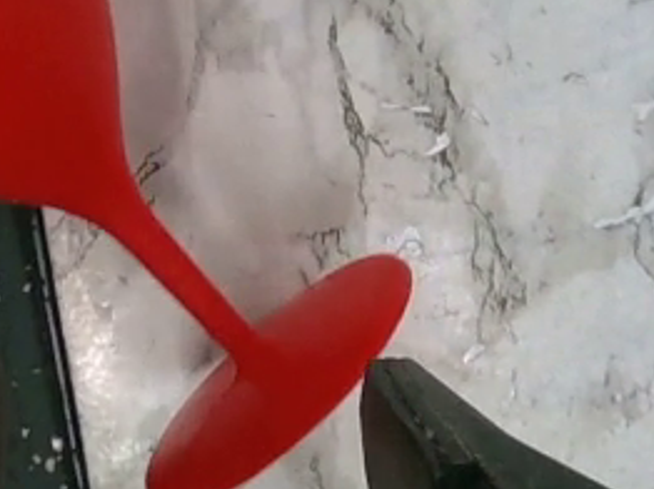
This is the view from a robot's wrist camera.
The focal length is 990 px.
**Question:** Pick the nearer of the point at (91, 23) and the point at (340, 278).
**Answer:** point at (91, 23)

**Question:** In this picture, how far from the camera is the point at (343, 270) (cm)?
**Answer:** 23.5

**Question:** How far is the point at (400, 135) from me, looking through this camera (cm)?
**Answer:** 24.2

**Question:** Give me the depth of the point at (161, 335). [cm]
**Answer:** 24.8

